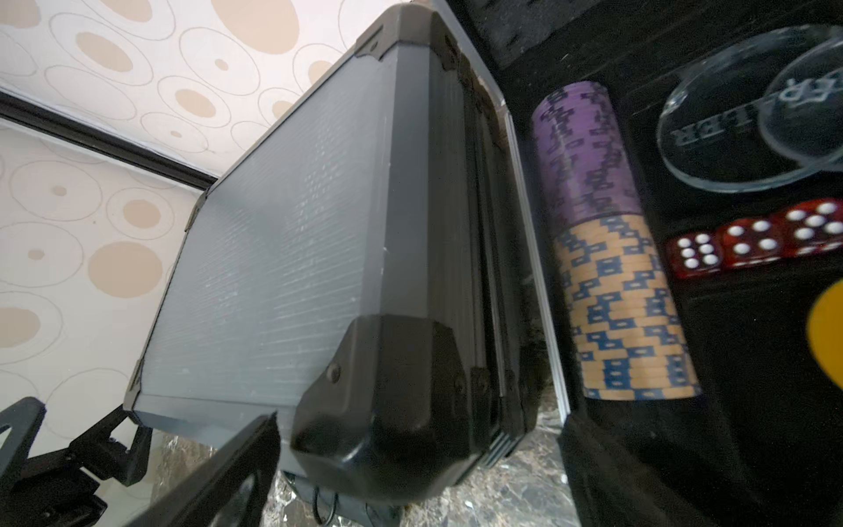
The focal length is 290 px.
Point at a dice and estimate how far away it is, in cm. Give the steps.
Position in the image: (751, 236)
Edge pixels: (746, 218), (754, 265)
Apparent span = √((754 − 746)² + (265 − 218)²) = 48 px
True span ≈ 1.7 cm
Distance = focal length × true span ÷ apparent span = 290 × 1.7 ÷ 48 = 10.3 cm
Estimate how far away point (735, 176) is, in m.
0.13
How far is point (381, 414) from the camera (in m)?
0.08
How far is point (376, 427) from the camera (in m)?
0.08
